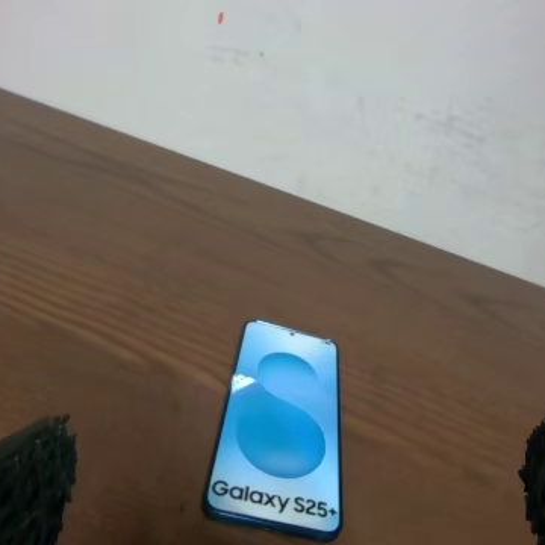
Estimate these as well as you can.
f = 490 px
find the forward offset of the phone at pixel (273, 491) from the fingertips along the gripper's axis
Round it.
Still 0.11 m.
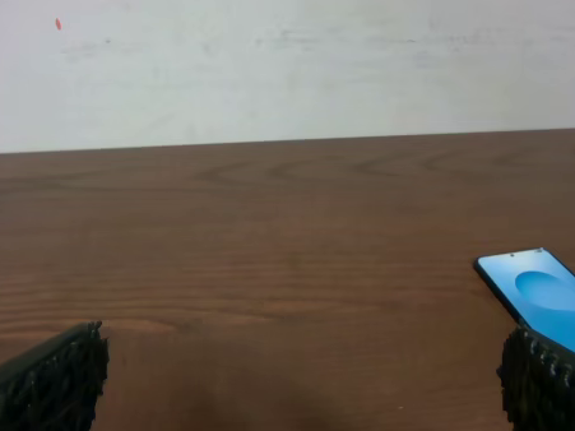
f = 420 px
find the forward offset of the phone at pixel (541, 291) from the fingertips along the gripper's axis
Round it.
Still 0.20 m.
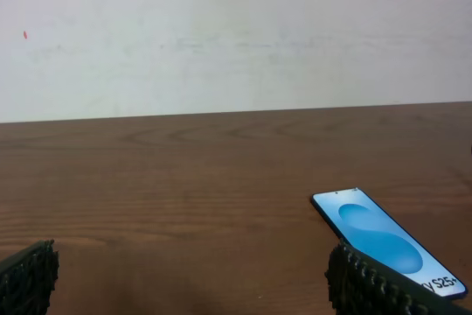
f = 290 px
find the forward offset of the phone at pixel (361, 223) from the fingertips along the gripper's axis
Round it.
Still 0.19 m.
